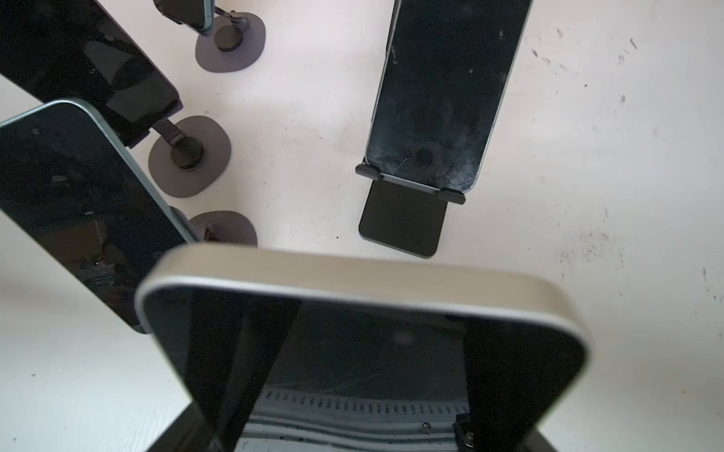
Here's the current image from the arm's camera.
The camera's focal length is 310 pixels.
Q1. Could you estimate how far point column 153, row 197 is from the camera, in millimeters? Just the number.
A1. 179

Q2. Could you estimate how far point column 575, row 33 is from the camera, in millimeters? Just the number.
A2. 324

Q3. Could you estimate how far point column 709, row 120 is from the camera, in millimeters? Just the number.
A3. 291

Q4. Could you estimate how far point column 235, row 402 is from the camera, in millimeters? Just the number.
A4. 66

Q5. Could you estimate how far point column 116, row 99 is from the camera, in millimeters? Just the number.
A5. 226

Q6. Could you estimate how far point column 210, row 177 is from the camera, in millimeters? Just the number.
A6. 300

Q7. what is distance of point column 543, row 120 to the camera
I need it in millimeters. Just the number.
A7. 300

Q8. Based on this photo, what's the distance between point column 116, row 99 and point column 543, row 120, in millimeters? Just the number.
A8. 372

